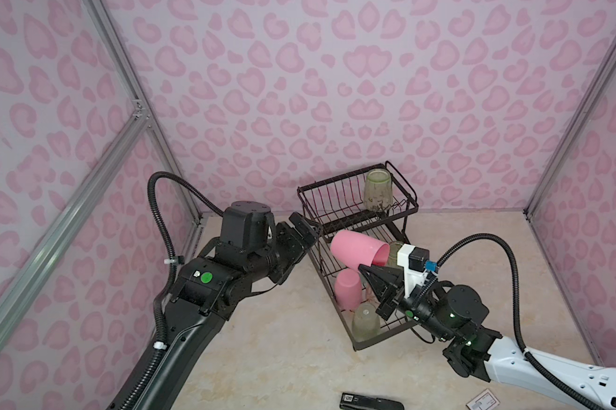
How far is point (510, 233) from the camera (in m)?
1.199
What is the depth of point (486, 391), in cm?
83.5
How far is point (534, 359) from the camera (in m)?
0.523
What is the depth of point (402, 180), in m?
0.944
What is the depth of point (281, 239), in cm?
60.7
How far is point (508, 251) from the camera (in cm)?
59.1
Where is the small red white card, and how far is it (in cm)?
(485, 402), 82.2 cm
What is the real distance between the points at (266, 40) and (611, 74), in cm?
85.0
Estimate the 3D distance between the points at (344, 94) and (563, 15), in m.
0.537
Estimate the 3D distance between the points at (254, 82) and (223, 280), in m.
0.667
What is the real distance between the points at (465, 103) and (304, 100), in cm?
44.4
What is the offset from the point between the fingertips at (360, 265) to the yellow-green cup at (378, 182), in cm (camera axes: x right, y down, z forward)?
5.7, -20.0, 23.9
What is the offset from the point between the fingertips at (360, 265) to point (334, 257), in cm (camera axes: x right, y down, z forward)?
-5.1, -1.3, 5.4
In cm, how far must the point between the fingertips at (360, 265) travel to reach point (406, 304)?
11.5
